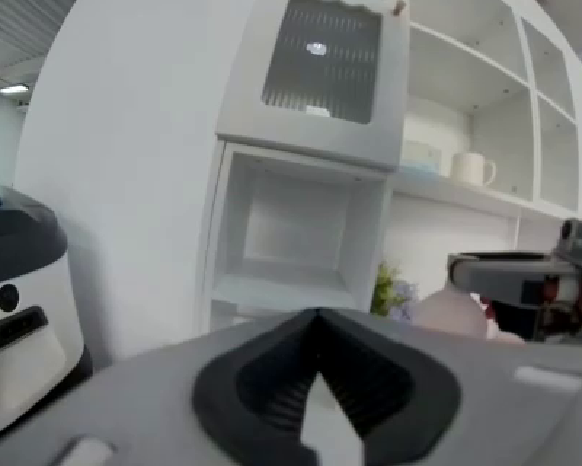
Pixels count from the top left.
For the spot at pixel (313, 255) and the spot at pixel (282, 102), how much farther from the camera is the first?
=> Seen from the camera, the spot at pixel (313, 255) lies further off than the spot at pixel (282, 102) by about 0.297 metres.
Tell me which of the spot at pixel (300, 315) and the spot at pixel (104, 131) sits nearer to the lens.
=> Of the spot at pixel (300, 315) and the spot at pixel (104, 131), nearest the camera position is the spot at pixel (300, 315).
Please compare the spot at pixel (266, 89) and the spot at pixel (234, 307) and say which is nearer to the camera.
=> Of the spot at pixel (266, 89) and the spot at pixel (234, 307), nearest the camera position is the spot at pixel (266, 89).
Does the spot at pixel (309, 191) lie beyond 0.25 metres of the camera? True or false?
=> true
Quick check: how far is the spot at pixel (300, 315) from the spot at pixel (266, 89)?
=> Straight-line distance, the spot at pixel (300, 315) to the spot at pixel (266, 89): 0.335 metres.
